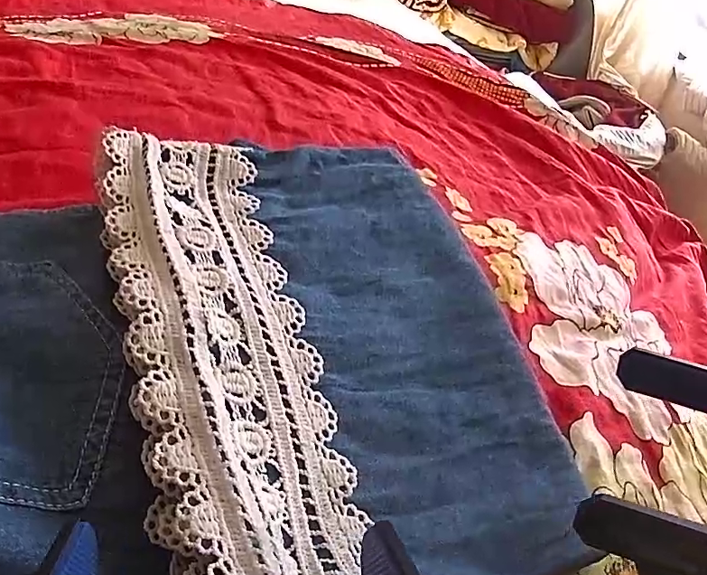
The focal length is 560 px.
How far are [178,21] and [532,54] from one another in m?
1.647

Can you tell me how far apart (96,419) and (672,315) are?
1.404ft

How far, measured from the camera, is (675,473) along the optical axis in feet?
0.874

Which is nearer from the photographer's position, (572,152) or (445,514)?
(445,514)

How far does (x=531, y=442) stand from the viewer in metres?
0.216

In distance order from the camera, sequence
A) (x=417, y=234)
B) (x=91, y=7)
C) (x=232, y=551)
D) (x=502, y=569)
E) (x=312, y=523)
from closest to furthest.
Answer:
(x=232, y=551), (x=312, y=523), (x=502, y=569), (x=417, y=234), (x=91, y=7)

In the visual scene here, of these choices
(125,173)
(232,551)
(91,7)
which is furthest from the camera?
(91,7)

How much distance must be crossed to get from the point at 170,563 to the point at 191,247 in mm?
107

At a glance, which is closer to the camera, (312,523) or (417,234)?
(312,523)

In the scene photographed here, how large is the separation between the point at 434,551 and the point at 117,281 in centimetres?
14.0

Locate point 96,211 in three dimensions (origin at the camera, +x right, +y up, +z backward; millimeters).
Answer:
(-103, 35, -210)

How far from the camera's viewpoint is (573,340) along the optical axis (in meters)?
0.306

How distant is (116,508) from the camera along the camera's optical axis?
13.2cm

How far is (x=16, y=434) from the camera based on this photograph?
0.131 m

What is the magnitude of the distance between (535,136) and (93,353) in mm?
507

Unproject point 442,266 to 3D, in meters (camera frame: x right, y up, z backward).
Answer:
(0.042, 0.011, -0.260)

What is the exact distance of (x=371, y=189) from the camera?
0.277m

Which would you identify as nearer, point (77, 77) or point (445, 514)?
point (445, 514)

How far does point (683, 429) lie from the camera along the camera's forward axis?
29.5 centimetres

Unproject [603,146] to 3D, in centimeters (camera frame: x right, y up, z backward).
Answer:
(32.4, 18.8, -64.5)

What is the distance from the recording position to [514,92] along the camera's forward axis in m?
0.665

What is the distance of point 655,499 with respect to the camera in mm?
247

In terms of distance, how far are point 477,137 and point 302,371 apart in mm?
392
